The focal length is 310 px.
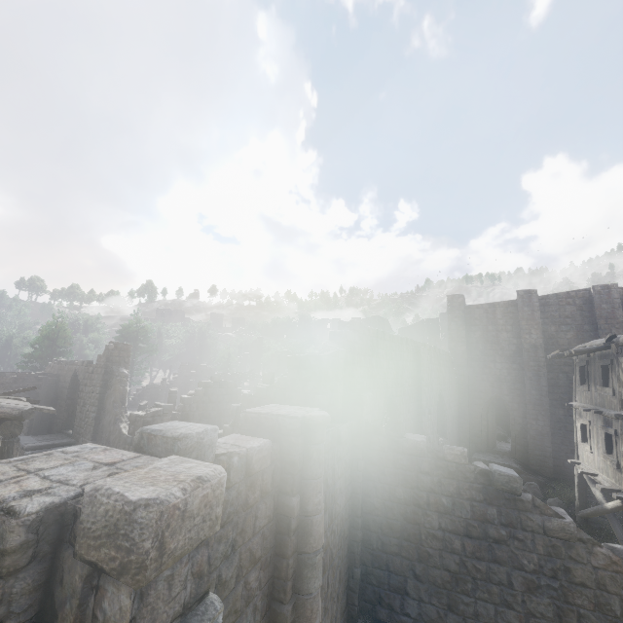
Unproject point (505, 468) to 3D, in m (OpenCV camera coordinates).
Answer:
(5.70, 4.62, 9.15)

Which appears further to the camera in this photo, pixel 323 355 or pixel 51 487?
pixel 323 355

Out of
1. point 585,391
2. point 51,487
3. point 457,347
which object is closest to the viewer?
point 51,487

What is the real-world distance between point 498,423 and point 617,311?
15.4 metres

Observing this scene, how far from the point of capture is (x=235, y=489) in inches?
177

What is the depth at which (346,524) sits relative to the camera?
363 inches

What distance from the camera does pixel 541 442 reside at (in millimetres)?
21172

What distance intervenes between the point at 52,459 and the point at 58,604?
1.33 metres

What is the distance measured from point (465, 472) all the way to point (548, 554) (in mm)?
2472

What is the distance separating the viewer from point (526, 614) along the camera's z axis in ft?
25.9

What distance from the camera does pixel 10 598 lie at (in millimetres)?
1929

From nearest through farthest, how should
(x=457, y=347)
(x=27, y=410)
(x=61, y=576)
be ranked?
(x=61, y=576)
(x=27, y=410)
(x=457, y=347)

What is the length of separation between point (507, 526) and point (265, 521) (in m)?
7.23

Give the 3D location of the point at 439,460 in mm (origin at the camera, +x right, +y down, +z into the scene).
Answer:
(3843, 4486, 9352)

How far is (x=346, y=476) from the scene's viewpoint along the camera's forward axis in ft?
30.5

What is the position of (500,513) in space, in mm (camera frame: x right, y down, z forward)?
(5181, 5527, 8523)

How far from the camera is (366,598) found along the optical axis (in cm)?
931

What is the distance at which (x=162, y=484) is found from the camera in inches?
88.0

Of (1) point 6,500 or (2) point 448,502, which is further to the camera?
(2) point 448,502

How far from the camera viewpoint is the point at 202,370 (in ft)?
130

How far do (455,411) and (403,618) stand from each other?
53.8 feet

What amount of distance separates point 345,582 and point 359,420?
449cm

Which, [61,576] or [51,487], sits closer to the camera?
[61,576]
